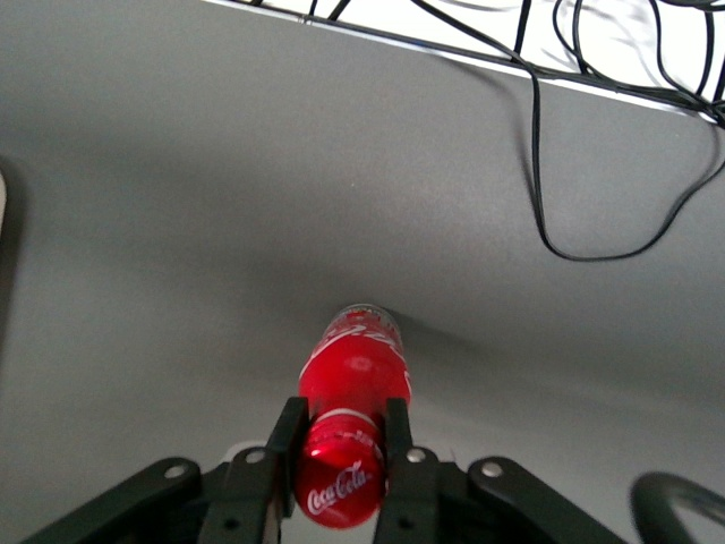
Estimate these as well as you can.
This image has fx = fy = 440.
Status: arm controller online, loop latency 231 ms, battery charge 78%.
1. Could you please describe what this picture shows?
A black two-fingered gripper is positioned around a red Coca-Cola container on a plain grey surface, with black cables along the upper edge.
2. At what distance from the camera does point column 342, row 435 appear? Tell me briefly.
It's roughly 12.3 cm from the lens.
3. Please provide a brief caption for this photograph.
Gripper holding a red Coca-Cola container
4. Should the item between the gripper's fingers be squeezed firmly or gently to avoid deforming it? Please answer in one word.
Gently
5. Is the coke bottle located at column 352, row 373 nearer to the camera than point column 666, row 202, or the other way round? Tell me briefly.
It's the coke bottle located at column 352, row 373.
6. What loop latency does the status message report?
The reported loop latency is 231 ms.
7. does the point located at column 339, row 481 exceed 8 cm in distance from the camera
Yep.
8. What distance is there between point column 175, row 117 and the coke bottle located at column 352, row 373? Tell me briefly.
Approximately 23.9 cm.
